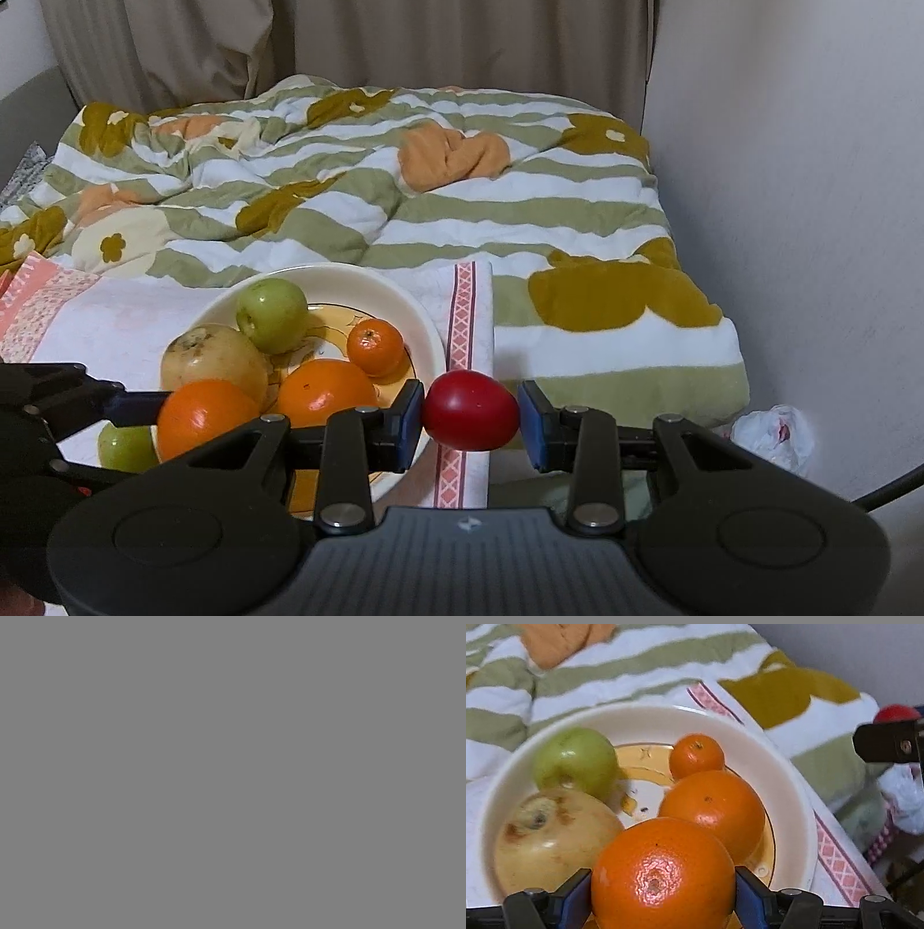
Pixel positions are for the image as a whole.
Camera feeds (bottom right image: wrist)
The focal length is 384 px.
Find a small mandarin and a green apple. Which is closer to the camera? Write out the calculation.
Small mandarin: at (697, 755), depth: about 24.5 cm
Green apple: at (574, 755), depth: about 22.1 cm
Compare the depths: 22.1 < 24.5
Closer to the camera: green apple
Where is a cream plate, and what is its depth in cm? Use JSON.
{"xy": [643, 710], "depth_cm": 27.8}
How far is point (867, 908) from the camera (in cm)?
8.9
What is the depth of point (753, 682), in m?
0.517
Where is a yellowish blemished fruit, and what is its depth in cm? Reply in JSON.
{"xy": [552, 836], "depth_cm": 16.8}
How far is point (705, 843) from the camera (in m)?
0.135
